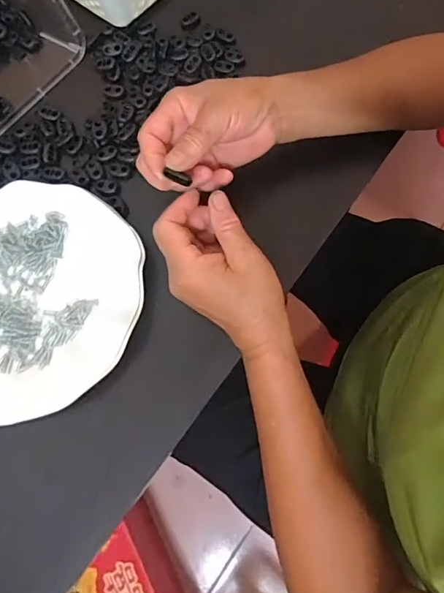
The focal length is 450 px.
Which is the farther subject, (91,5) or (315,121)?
(91,5)

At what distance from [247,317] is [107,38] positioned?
332mm

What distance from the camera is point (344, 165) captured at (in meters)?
0.408

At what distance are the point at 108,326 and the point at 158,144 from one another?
0.495 feet

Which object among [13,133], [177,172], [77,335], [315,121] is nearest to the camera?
[177,172]

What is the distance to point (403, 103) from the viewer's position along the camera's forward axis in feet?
1.102

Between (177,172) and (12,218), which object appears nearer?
(177,172)

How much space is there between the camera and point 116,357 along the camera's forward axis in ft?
1.217

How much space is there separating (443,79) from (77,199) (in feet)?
1.051

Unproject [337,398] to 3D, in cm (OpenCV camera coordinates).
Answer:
(10.7, 8.6, 42.9)

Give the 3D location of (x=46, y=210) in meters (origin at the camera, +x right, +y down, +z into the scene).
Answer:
(-0.149, -0.078, 0.391)

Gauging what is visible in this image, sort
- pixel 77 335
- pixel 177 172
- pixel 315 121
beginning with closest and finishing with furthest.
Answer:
pixel 177 172 < pixel 315 121 < pixel 77 335

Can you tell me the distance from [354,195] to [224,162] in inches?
5.38

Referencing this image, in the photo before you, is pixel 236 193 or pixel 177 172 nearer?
pixel 177 172

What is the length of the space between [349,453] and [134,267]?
0.766 feet

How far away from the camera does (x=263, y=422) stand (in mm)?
333

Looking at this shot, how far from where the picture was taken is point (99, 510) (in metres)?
0.392

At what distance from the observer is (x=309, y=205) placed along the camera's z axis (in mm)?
416

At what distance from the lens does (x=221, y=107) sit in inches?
12.34

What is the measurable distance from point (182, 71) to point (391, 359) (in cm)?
32.3

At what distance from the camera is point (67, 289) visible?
0.391 m

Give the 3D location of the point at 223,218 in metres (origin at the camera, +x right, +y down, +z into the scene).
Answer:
(0.002, -0.058, 0.317)

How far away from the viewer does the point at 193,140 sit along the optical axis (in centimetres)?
30.6
